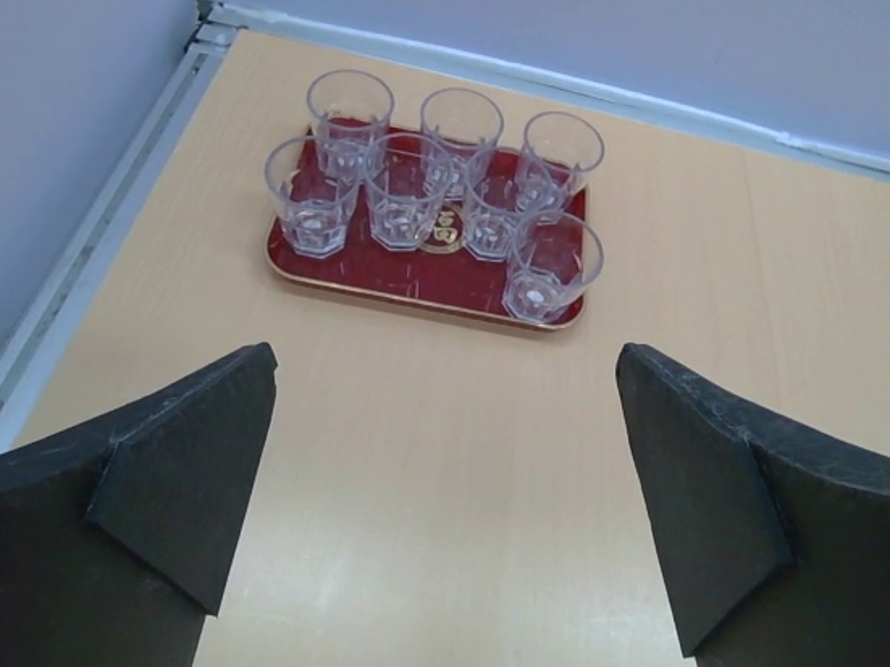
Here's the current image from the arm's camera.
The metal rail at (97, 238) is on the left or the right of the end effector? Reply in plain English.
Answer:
Confirmed: left.
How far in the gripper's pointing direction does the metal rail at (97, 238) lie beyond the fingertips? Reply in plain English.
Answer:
It's 24.2 centimeters.
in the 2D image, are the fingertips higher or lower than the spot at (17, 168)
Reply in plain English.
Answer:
The fingertips are lower in the 2D image.
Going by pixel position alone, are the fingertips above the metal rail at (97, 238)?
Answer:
No.
